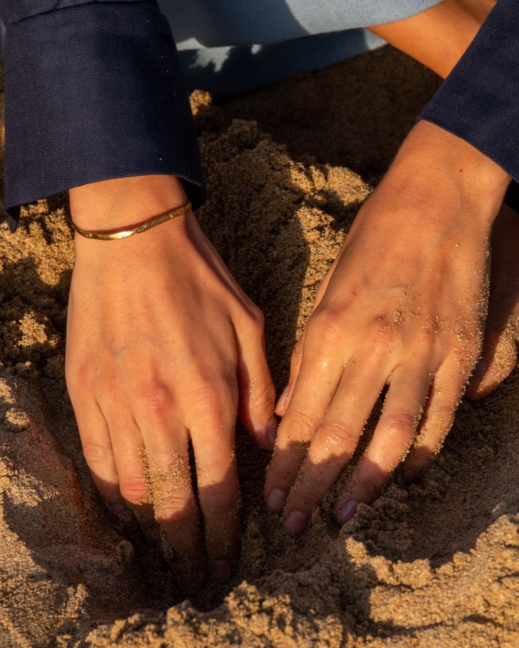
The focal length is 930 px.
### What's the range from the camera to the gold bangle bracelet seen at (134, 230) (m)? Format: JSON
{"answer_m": 0.459}

